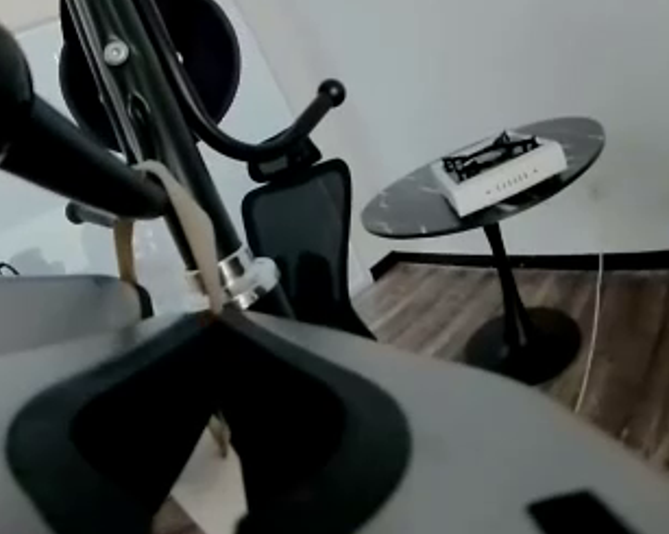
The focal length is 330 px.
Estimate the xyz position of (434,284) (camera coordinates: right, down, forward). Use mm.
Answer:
(574, 111, 2049)

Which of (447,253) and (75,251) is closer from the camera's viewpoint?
(75,251)

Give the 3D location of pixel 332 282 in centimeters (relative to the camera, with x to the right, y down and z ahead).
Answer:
(-0.6, 4.4, 102.0)

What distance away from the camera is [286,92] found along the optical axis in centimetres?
189.8

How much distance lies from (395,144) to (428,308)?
0.886 m

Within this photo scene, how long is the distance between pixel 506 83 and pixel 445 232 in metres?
0.890

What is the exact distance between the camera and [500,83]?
1252 millimetres

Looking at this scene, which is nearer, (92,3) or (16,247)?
(92,3)

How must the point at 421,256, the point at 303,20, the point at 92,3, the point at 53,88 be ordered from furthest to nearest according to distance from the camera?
the point at 421,256, the point at 303,20, the point at 53,88, the point at 92,3

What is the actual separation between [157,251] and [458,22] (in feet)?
5.941

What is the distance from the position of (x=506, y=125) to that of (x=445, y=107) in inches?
11.81

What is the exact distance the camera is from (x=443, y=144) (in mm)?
1625

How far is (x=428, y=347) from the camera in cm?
161.2

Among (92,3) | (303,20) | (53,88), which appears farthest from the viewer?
(303,20)

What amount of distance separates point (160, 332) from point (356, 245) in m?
2.223

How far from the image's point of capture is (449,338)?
5.242 ft

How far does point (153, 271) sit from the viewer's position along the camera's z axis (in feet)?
5.205

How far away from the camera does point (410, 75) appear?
150.6 cm

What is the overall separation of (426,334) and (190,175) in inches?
66.30

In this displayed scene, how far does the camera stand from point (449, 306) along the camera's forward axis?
1.810m

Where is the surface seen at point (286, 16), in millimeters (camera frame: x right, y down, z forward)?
(-211, -1616, 1751)

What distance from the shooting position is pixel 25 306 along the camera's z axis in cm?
7.3
